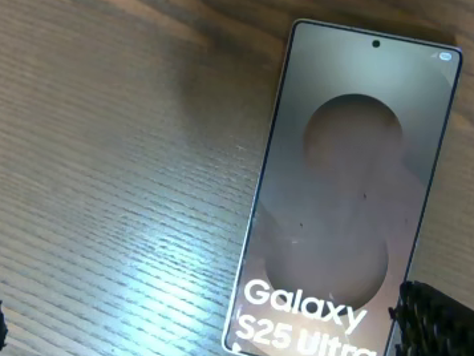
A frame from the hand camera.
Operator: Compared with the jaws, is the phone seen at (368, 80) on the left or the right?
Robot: Right
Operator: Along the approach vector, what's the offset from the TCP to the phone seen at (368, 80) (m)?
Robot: About 0.116 m
